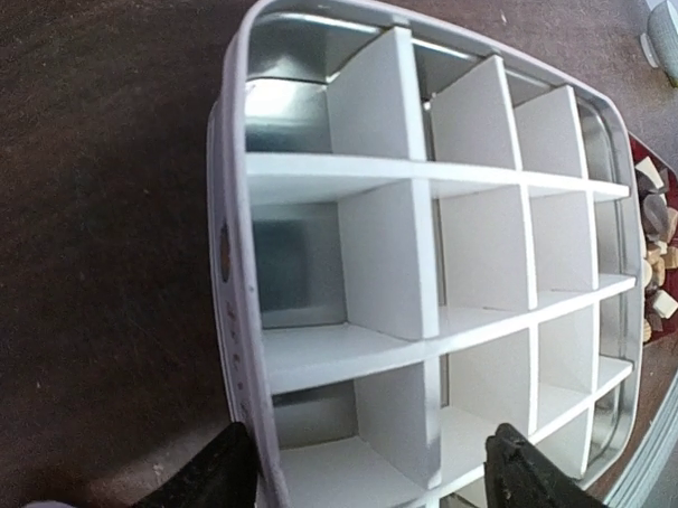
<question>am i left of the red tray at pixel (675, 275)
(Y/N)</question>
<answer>Y</answer>
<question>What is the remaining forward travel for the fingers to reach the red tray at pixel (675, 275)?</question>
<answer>8.2 in</answer>
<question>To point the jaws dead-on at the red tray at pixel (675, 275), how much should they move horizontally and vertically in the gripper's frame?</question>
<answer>right 12.6 in / down 2.5 in</answer>
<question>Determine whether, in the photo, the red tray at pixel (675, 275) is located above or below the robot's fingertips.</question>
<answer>above</answer>
